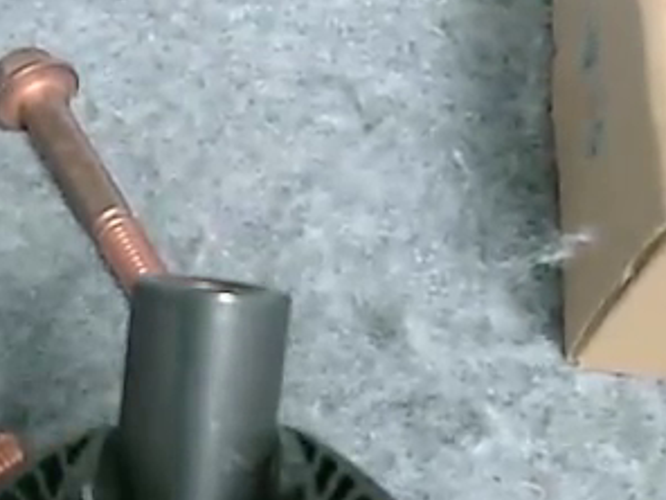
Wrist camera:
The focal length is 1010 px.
Checking: how far is point 514,95 from my camera right now, in centimetres? Reply in plain English. The camera sees point 514,95 at a depth of 25 cm.
Distance between point 514,95 and the black sleeve located at 201,402 please
Answer in centimetres. Reply in plain English. The real-world distance between point 514,95 and the black sleeve located at 201,402 is approximately 15 cm.
What's the z-distance of point 1,438 from the camera, in centimetres? Reply in plain English. The z-distance from the camera to point 1,438 is 18 cm.
How much is the distance from point 284,210 to point 320,41, in centimetres? Reply in plain English. As the crow flies, point 284,210 to point 320,41 is 5 cm.
Depth to point 624,23, please. Answer in centimetres. Reply in plain English. Measured from the camera, point 624,23 is 20 cm away.
Report the point-to-point distance between point 617,431 and point 66,118. Answer in centimetres. Reply in plain English. A straight line from point 617,431 to point 66,118 would be 13 cm long.
Distance from point 624,23 to point 1,438, in centimetres? Reply in plain English. As the crow flies, point 1,438 to point 624,23 is 14 cm.
